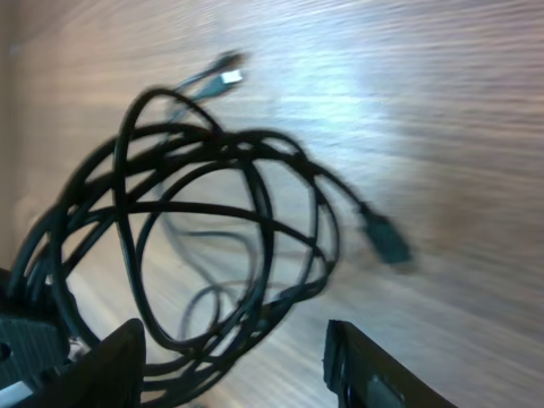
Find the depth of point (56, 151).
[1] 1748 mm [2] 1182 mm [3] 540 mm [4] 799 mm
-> [3]
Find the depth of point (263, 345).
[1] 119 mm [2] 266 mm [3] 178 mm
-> [2]
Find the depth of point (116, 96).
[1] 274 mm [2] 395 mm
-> [2]
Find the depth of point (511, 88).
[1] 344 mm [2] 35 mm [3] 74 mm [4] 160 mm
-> [4]
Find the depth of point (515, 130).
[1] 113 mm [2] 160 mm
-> [2]
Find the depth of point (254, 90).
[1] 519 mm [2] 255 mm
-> [2]
